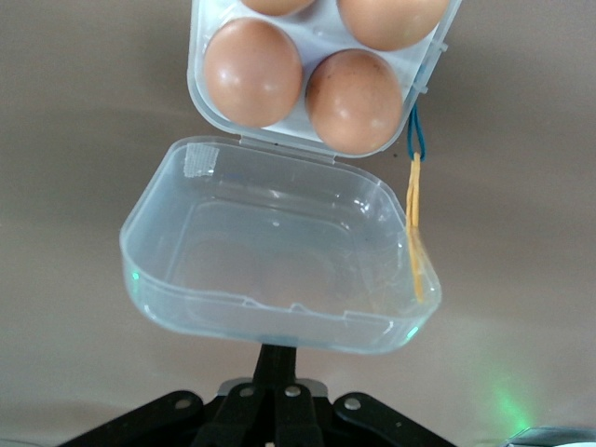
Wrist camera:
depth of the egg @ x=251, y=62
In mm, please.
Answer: 144 mm
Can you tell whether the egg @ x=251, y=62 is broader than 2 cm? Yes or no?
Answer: yes
